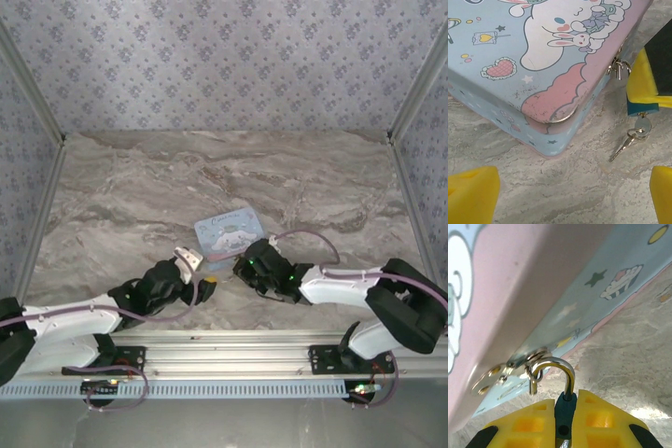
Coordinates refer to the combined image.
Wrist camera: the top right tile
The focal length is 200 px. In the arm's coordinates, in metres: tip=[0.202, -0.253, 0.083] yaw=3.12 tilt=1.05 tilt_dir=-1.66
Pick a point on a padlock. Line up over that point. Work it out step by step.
Padlock: at (642, 109)
Going straight down, the gripper lands at: (560, 199)
Gap right in the image ≈ 0.052 m
Gap up in the image ≈ 0.052 m
Image right, in the arm's axes = (cos(yaw), sin(yaw)) = (cos(3.12), sin(3.12)) = (-1.000, 0.022)
Image up, in the arm's axes = (-sin(yaw), cos(yaw)) = (-0.022, -1.000)
Move = gap right · image right + gap up · image up = 0.052 · (-1.000, 0.022) + 0.052 · (-0.022, -1.000) = (-0.053, -0.051) m
New position = tip + move = (0.202, -0.253) + (-0.053, -0.051) = (0.149, -0.304) m
Length of the move = √((-0.053)² + (-0.051)²) = 0.074 m
Already lined up (within 0.02 m)? 0.074 ≥ 0.02, so no
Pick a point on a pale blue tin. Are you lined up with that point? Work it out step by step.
Pale blue tin: at (533, 43)
Going straight down, the gripper lands at: (560, 199)
Gap right in the image ≈ -0.026 m
Gap up in the image ≈ 0.076 m
Image right, in the arm's axes = (cos(yaw), sin(yaw)) = (cos(3.12), sin(3.12)) = (-1.000, 0.022)
Image up, in the arm's axes = (-sin(yaw), cos(yaw)) = (-0.022, -1.000)
Move = gap right · image right + gap up · image up = -0.026 · (-1.000, 0.022) + 0.076 · (-0.022, -1.000) = (0.024, -0.077) m
New position = tip + move = (0.202, -0.253) + (0.024, -0.077) = (0.226, -0.330) m
Length of the move = √(0.024² + (-0.077)²) = 0.081 m
Lined up (within 0.02 m)? 0.081 ≥ 0.02, so no
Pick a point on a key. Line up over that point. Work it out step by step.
Key: at (642, 126)
Going straight down, the gripper lands at: (560, 199)
Gap right in the image ≈ 0.070 m
Gap up in the image ≈ 0.059 m
Image right, in the arm's axes = (cos(yaw), sin(yaw)) = (cos(3.12), sin(3.12)) = (-1.000, 0.022)
Image up, in the arm's axes = (-sin(yaw), cos(yaw)) = (-0.022, -1.000)
Move = gap right · image right + gap up · image up = 0.070 · (-1.000, 0.022) + 0.059 · (-0.022, -1.000) = (-0.071, -0.057) m
New position = tip + move = (0.202, -0.253) + (-0.071, -0.057) = (0.131, -0.310) m
Length of the move = √((-0.071)² + (-0.057)²) = 0.091 m
Already lined up (within 0.02 m)? 0.091 ≥ 0.02, so no
